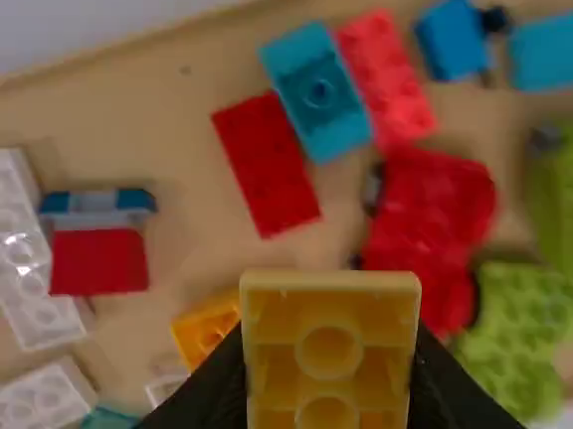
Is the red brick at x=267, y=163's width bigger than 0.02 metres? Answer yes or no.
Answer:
yes
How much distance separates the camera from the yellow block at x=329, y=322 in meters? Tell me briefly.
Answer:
Close to 0.071 metres.
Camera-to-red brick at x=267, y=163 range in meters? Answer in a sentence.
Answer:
It's roughly 0.183 metres from the lens.
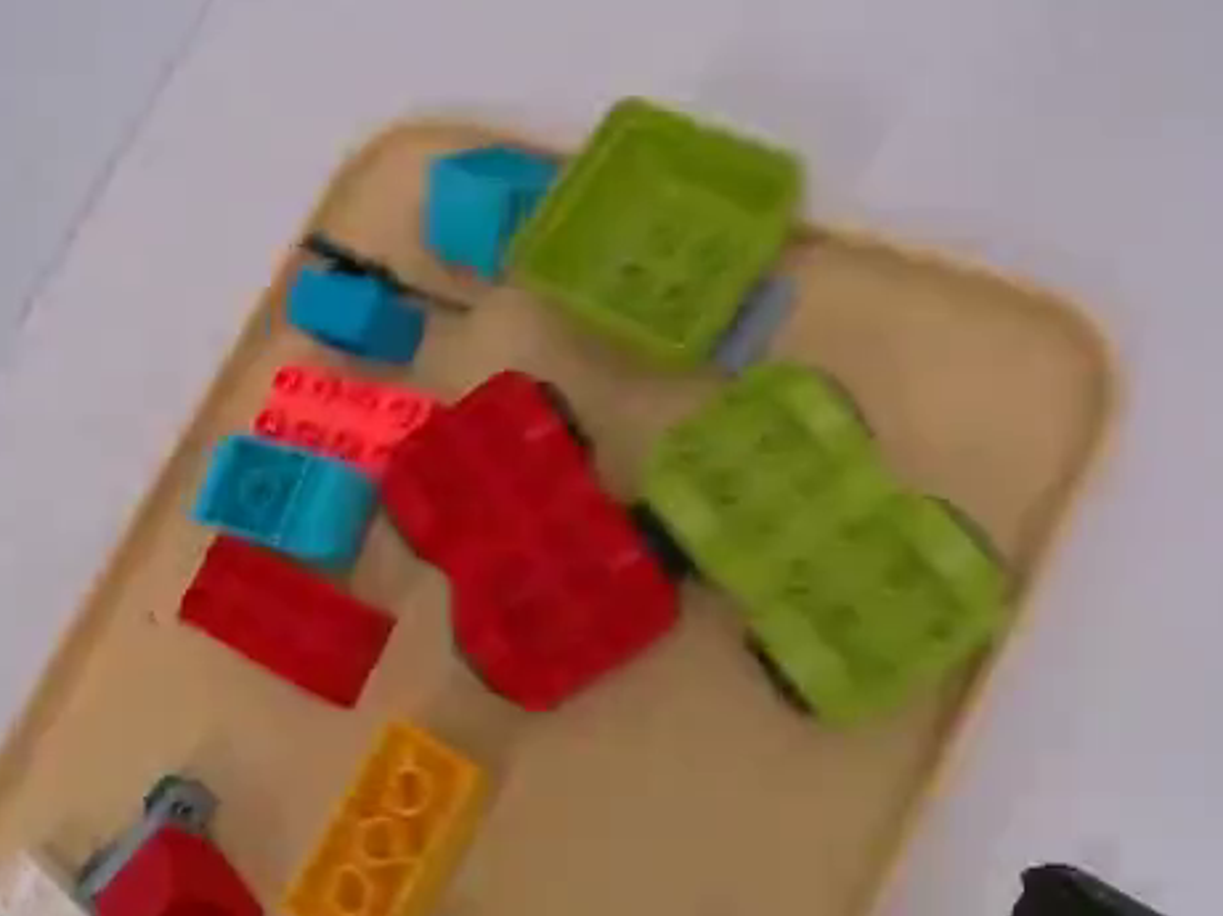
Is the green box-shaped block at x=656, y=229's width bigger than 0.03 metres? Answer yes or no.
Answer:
yes
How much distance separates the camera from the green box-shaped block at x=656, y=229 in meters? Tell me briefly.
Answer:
Close to 0.304 metres.
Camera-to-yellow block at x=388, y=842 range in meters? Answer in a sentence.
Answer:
It's roughly 0.296 metres from the lens.
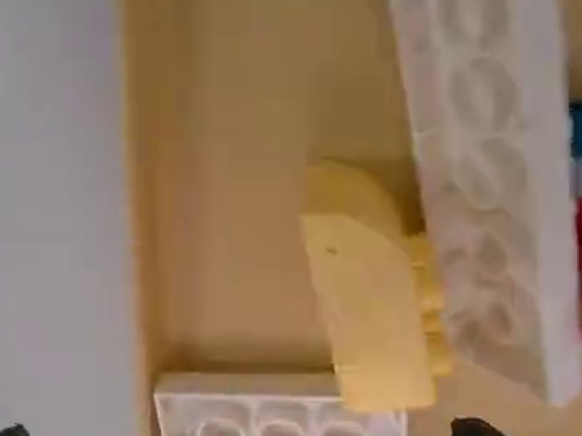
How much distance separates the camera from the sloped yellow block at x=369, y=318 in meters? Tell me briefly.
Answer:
Close to 0.133 metres.
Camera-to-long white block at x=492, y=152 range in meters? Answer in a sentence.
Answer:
It's roughly 0.128 metres from the lens.
